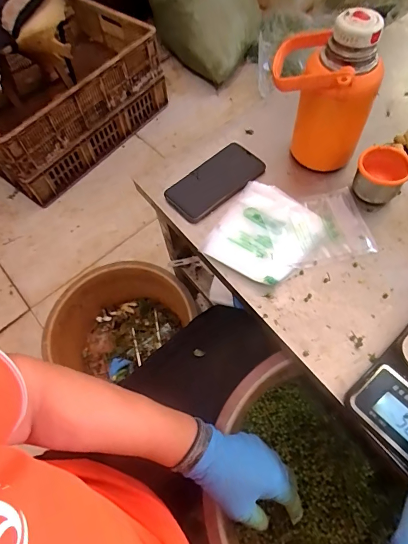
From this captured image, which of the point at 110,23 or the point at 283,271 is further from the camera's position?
the point at 110,23

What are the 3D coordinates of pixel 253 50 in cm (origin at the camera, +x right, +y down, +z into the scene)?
(19.9, -88.8, 148.7)

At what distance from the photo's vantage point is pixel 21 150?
40.95 inches

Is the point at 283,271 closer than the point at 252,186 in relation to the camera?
Yes

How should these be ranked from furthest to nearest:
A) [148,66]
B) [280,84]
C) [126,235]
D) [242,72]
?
[242,72], [148,66], [126,235], [280,84]

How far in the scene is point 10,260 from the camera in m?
1.127

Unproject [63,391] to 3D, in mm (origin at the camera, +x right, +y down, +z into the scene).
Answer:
(-134, 114, 354)

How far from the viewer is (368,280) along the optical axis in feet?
1.604

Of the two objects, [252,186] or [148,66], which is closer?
[252,186]

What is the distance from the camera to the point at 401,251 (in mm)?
507

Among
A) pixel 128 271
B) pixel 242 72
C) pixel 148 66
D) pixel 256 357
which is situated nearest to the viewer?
pixel 256 357

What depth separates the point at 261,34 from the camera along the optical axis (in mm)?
1503

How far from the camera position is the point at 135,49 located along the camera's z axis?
116.2cm

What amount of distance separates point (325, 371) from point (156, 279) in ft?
1.835

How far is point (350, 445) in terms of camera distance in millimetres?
515

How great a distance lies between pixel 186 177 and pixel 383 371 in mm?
387

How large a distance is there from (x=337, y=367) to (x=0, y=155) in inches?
42.58

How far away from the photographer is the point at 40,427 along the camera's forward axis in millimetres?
345

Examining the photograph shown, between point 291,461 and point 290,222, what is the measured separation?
0.322 metres

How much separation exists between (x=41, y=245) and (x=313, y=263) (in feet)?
2.982

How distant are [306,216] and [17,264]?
918 millimetres

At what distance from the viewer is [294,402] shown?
0.542m

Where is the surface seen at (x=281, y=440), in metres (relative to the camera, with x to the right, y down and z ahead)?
(0.105, 0.228, 0.503)
